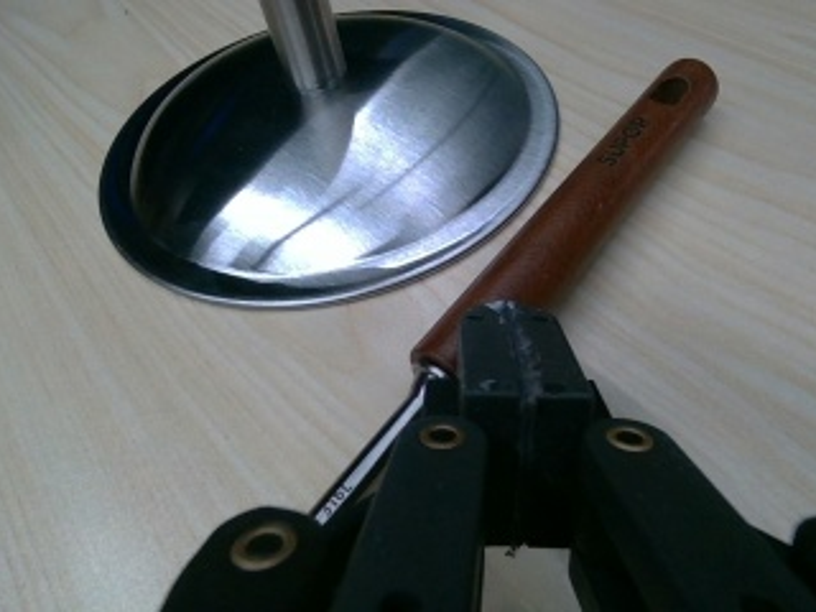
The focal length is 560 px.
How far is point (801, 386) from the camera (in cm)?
11.7
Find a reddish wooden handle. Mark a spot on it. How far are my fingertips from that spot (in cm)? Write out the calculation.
Where the fingertips would meet: pixel (491, 348), depth ≈ 11.2 cm
Reddish wooden handle: pixel (585, 202), depth ≈ 13.4 cm
Forward = object depth - fingertip depth = 13.4 - 11.2 = 2.2 cm
Right of the fingertips ≈ 2.5 cm
Down from the fingertips ≈ -3.4 cm
Straight-line distance = √(forward² + right² + down²) = √(2.2² + 2.5² + (-3.4)²) = 4.8 cm
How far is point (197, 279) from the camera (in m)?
0.149
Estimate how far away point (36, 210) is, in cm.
17.7
